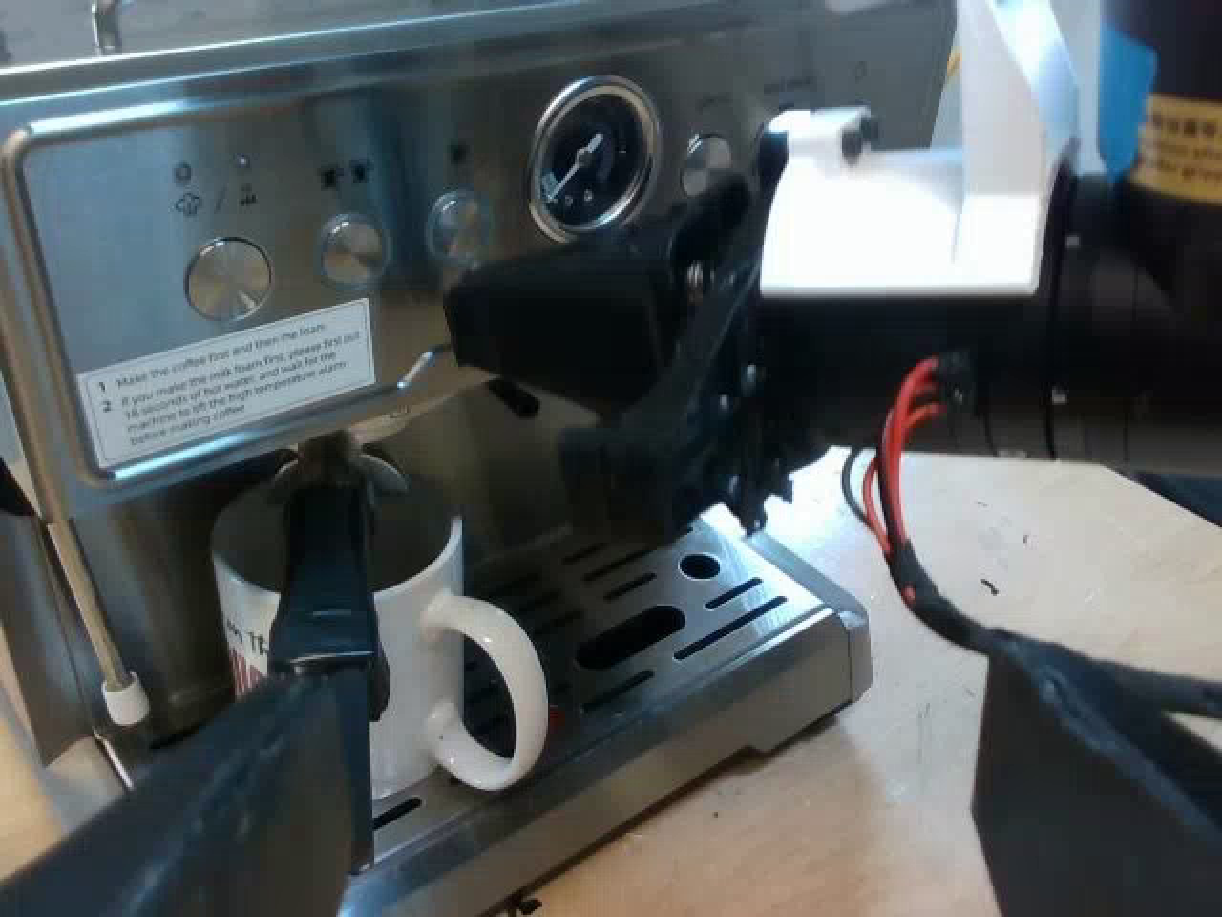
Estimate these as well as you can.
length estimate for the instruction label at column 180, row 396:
0.068 meters
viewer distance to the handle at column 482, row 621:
0.366 meters
